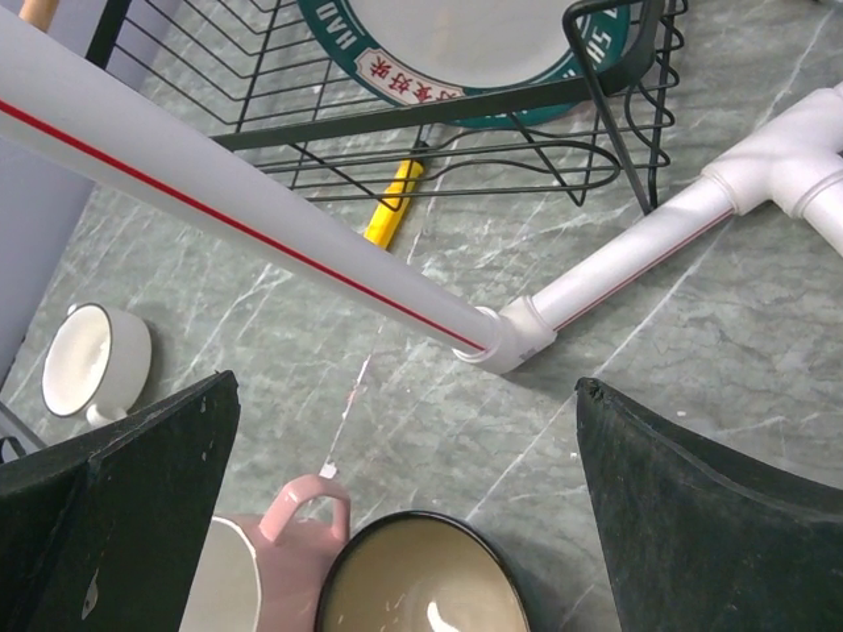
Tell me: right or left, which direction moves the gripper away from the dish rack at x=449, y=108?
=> left
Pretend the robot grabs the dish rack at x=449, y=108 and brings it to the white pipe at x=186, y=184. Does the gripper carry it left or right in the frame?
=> left
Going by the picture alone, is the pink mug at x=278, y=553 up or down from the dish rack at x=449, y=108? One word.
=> down
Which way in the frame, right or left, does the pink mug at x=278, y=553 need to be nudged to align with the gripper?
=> right
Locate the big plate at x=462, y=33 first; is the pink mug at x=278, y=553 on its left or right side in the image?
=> left
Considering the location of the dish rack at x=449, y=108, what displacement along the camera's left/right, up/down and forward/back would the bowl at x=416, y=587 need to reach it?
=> 1.6 cm to the right, 25.0 cm up and 8.2 cm back
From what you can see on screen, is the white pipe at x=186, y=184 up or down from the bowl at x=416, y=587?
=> up
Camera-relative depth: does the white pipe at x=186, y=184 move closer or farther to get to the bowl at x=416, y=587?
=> farther
